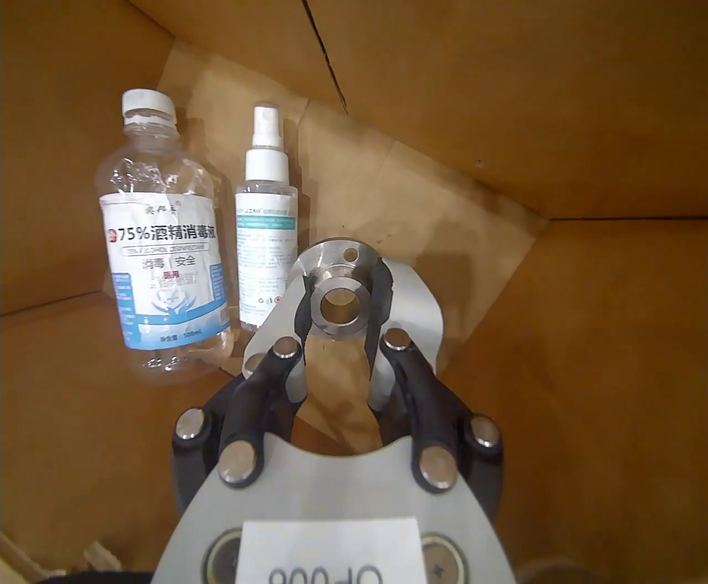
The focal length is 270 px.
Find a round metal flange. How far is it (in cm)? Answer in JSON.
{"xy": [338, 264], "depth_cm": 13.4}
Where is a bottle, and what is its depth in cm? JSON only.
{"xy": [156, 199], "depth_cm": 14.5}
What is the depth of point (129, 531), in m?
0.114
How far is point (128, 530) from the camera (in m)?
0.114
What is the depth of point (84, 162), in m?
0.167
